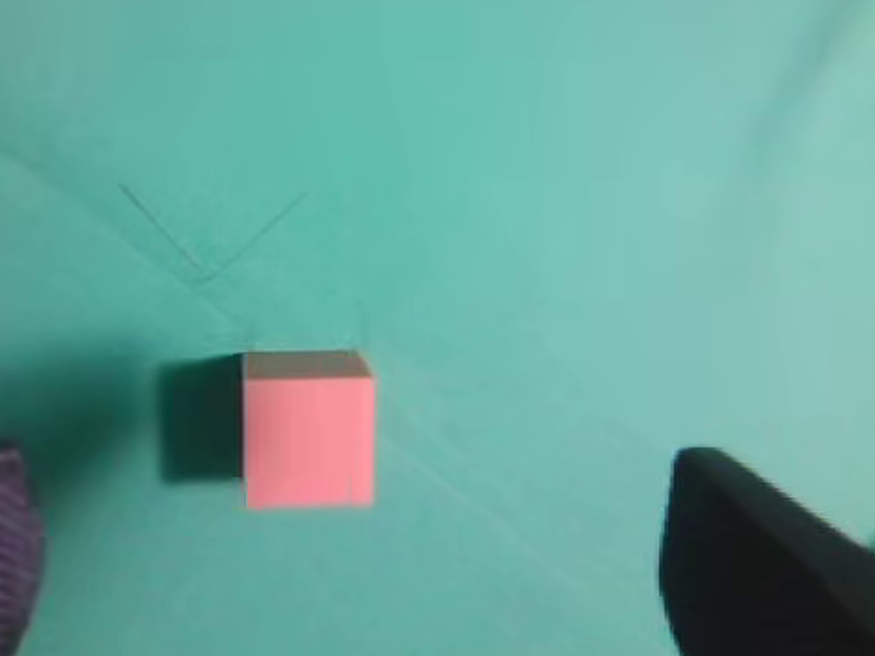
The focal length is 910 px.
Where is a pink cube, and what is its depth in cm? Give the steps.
Location: (308, 399)
Edge pixels: (244, 430), (373, 430)
Size in the image = 373 - 244 = 129 px
Real size ~ 2.9 cm
Depth = focal length * real size / size in the image = 910 * 2.9 / 129 = 20.5 cm
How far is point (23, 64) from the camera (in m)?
0.21
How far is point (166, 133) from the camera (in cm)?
21.9
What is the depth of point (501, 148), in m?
0.23
